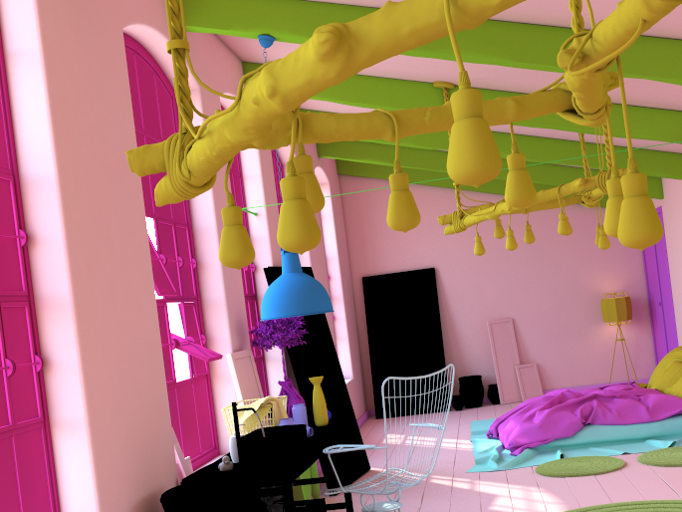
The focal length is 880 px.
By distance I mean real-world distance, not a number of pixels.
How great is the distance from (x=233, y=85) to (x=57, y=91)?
12.0 feet

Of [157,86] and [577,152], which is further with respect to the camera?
[577,152]

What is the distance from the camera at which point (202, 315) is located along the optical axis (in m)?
6.83

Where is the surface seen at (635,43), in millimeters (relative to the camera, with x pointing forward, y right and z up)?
(5928, 1972, 1419)

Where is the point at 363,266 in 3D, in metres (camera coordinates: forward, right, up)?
(13.92, 0.36, -0.17)

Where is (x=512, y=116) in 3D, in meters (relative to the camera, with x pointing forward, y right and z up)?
(2.75, 0.53, 0.43)

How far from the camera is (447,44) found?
6.12 m

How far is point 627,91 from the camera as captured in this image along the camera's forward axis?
7.42m

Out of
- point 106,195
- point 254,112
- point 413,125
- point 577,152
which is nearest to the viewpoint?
point 254,112

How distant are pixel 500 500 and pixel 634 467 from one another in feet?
4.69

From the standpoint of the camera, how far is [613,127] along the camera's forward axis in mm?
7895

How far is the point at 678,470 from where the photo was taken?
730 cm

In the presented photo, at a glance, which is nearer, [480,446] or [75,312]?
[75,312]

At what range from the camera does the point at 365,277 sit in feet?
45.4

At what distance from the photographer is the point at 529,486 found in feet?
24.3

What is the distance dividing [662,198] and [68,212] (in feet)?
29.8

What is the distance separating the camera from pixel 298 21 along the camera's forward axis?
20.6ft

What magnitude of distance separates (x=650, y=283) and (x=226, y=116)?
11.9m

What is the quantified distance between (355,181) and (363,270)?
140 cm

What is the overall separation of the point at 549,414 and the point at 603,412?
0.56 meters

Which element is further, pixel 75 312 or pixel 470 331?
pixel 470 331

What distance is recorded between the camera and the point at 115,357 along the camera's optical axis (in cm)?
463

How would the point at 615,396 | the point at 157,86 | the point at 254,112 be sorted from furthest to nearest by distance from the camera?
1. the point at 615,396
2. the point at 157,86
3. the point at 254,112
